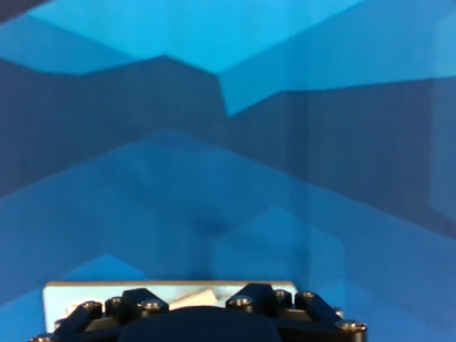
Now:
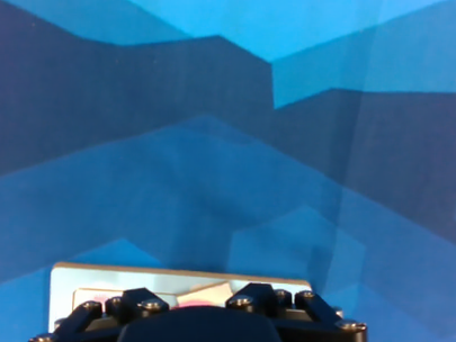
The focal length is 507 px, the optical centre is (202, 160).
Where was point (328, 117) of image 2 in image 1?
[280, 119]
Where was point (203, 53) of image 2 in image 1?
[152, 72]
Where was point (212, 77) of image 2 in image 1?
[164, 93]
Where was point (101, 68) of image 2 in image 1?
[62, 96]
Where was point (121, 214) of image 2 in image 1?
[98, 231]
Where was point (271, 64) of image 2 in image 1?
[218, 76]
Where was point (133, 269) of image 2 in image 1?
[120, 283]
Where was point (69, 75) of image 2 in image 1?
[34, 107]
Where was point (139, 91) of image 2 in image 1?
[99, 114]
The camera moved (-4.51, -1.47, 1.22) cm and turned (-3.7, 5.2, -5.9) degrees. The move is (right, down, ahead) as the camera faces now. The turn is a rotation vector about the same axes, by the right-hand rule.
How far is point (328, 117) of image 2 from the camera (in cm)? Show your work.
Match in image 1: (280, 119)
Lens distortion: small
Corrected for the turn = (280, 119) rotated by (3.7, -5.2, 5.9) degrees = (239, 92)
Shift in x = 239 - 328 = -89 px
Pixels from centre = 239 - 202 = 37 px
Depth = (focal length * move right - pixels from centre * move ahead) / shift = (507 * (-4.51) - 37 * 1.22) / (-89) = (-2286.57 - 45.14) / (-89) = -2331.71 / (-89) = 26.2 cm
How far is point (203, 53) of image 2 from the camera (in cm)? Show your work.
Match in image 1: (152, 72)
Lens distortion: small
Corrected for the turn = (152, 72) rotated by (3.7, -5.2, 5.9) degrees = (115, 29)
Shift in x = 115 - 203 = -88 px
Pixels from centre = 115 - 202 = -87 px
Depth = (focal length * move right - pixels from centre * move ahead) / shift = (507 * (-4.51) - (-87) * 1.22) / (-88) = (-2286.57 - (-106.14)) / (-88) = -2180.43 / (-88) = 24.8 cm
